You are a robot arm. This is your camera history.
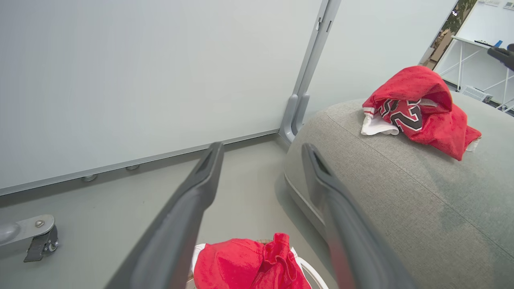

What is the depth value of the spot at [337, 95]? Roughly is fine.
91cm.
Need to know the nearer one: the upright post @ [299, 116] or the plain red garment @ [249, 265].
The plain red garment.
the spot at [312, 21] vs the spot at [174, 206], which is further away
The spot at [312, 21].
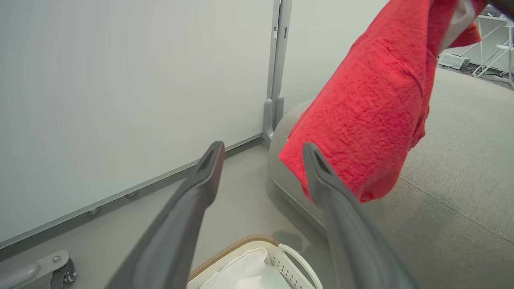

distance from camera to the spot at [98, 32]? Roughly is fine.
38cm.
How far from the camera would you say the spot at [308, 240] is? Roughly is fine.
57cm.
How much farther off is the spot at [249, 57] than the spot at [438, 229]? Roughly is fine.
36cm.
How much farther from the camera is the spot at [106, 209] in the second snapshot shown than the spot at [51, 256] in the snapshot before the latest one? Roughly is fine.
22cm.
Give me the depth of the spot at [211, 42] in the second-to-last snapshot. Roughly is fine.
47cm.
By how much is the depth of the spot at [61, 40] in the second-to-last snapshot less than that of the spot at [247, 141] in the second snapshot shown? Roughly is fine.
52cm.
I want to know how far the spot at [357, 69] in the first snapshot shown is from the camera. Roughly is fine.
87cm.
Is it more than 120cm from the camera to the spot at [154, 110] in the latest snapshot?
No.
